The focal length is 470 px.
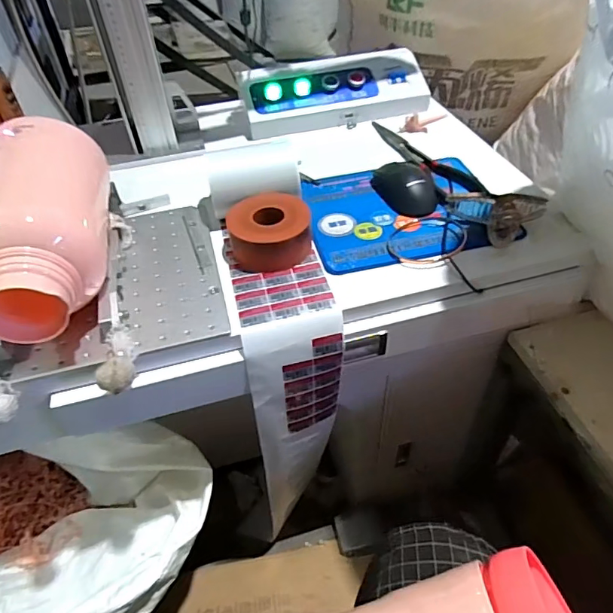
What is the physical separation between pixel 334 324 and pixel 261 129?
424 mm

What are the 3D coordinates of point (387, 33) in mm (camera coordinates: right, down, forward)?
(170, -573, 994)

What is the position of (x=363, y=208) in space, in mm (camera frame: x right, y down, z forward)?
(75, -129, 626)

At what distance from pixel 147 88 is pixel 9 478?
756 mm

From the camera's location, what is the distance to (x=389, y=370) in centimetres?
61.0

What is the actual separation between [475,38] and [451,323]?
2.317 ft

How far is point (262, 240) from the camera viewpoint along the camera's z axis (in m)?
0.537

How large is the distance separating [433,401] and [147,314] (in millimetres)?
425

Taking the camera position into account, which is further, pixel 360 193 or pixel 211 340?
pixel 360 193

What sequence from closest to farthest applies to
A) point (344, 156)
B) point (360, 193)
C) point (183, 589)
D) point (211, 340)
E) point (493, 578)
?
point (493, 578) → point (211, 340) → point (360, 193) → point (344, 156) → point (183, 589)

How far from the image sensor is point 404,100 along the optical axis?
0.822m

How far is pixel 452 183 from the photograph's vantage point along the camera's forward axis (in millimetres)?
664

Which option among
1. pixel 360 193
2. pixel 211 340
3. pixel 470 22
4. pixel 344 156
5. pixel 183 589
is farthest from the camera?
pixel 470 22

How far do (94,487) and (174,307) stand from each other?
468 mm

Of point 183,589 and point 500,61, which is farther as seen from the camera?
point 500,61

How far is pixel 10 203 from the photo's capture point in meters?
0.444

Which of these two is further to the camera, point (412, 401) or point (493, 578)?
point (412, 401)

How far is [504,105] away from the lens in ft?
3.454

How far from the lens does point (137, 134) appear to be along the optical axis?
73.1 cm

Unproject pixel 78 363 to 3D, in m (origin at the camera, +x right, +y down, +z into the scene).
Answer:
(-0.224, 0.056, 0.466)

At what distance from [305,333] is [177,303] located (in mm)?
144

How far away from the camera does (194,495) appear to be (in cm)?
69.5

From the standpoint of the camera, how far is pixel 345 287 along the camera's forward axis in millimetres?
530
